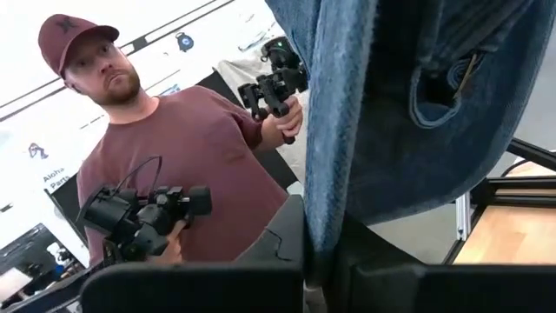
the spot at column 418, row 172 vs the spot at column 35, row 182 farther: The spot at column 35, row 182.
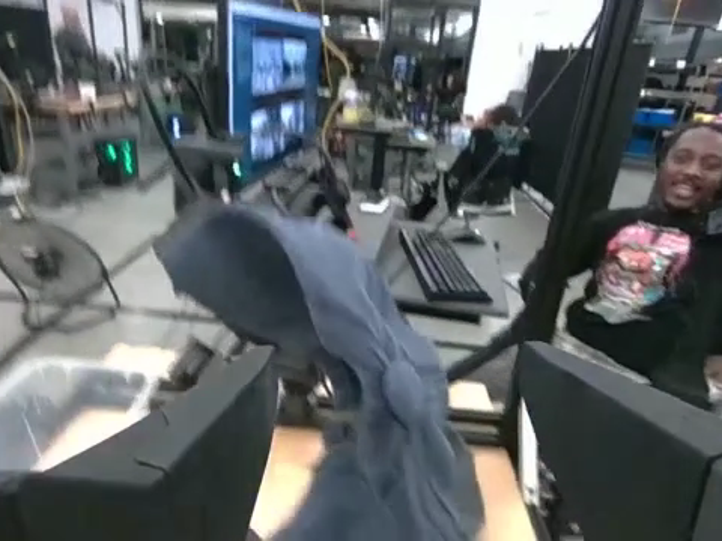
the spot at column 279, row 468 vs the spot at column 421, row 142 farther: The spot at column 421, row 142.
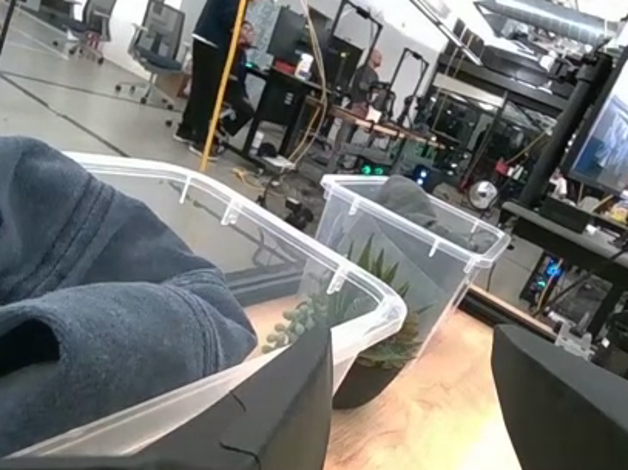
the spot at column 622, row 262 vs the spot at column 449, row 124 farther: The spot at column 449, row 124.
